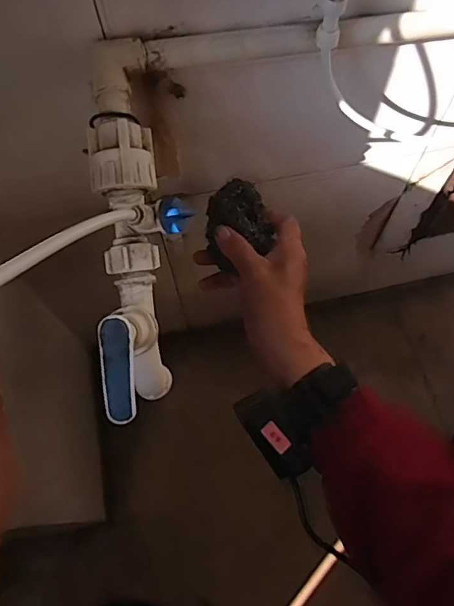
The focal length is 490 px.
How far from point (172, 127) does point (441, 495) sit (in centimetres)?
34.4

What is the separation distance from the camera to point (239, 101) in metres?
0.39

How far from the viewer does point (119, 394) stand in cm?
26.5

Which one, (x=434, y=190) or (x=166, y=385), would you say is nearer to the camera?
(x=166, y=385)

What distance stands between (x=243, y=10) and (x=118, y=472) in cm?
66.4

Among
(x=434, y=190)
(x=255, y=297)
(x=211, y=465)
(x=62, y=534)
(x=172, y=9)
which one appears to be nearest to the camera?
(x=172, y=9)

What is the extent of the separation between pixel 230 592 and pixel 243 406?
449 millimetres

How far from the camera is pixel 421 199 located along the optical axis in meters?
0.60

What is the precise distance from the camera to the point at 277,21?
0.32 m

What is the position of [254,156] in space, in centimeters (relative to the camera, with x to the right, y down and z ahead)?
(2.7, -14.1, 46.1)

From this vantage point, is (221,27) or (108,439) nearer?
(221,27)

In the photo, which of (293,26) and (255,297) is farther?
(255,297)

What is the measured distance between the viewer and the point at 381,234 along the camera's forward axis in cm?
67.2

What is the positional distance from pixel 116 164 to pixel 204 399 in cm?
57.4

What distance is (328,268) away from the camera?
790mm

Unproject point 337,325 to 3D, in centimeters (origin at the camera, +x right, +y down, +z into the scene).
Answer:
(19.0, 3.7, 85.3)

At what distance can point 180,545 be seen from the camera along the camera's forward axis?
2.481 feet

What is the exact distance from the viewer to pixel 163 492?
77.8 centimetres

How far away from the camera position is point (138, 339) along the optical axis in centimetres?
28.1

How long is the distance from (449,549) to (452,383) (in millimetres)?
538

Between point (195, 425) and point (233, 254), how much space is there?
44.5cm

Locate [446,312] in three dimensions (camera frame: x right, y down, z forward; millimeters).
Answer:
(393, 15, 882)

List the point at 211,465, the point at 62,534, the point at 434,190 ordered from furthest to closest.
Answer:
the point at 211,465 → the point at 62,534 → the point at 434,190
